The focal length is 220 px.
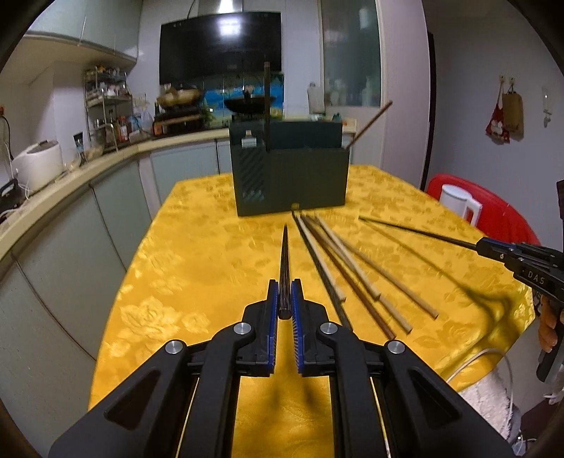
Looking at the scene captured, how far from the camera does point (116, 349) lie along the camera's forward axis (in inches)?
5.94

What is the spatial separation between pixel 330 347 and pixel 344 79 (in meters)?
1.473

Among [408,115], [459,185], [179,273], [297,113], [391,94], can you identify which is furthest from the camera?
[297,113]

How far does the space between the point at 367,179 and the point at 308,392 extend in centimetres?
56.7

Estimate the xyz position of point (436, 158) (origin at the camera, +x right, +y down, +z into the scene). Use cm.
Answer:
(170.9, -83.8, 183.9)

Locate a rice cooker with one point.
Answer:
(37, 169)

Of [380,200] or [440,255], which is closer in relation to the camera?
[440,255]

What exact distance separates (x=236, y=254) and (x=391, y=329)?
0.705ft

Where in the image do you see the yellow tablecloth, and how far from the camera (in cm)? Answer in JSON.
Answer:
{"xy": [197, 268], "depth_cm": 26.8}

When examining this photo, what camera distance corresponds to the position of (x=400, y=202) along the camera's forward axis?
1.438ft

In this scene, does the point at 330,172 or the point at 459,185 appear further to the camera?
the point at 459,185

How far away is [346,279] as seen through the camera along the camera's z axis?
0.800ft

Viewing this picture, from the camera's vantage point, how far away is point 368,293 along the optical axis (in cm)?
22.3

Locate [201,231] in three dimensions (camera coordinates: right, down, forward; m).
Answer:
(-0.134, -0.004, 0.346)

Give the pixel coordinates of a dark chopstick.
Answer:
[284, 257]

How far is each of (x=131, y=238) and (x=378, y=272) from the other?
1.019 m

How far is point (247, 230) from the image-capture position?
0.346 metres

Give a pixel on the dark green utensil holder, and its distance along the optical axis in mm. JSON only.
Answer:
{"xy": [293, 176], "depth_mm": 363}

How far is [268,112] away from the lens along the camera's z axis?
28.4 cm

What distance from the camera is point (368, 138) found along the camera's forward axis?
0.978 meters

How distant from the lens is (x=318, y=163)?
35.8 cm
